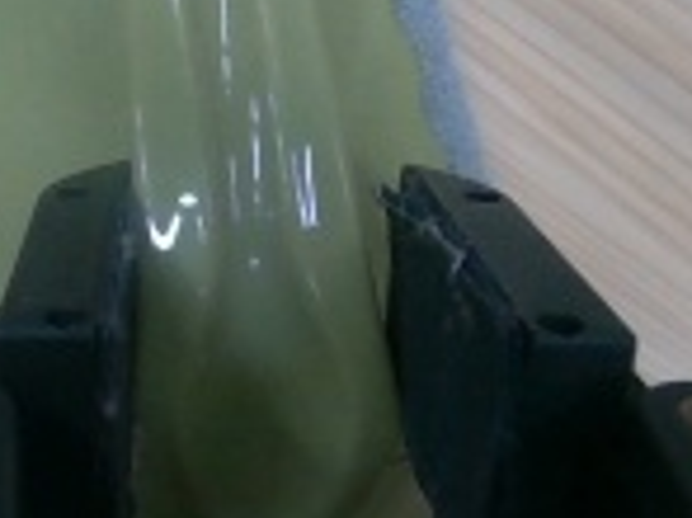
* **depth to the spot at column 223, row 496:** 9 cm.
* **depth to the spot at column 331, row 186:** 10 cm.
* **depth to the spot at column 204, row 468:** 9 cm.
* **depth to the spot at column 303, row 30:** 10 cm.
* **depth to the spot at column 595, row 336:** 8 cm.
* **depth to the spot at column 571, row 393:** 8 cm.
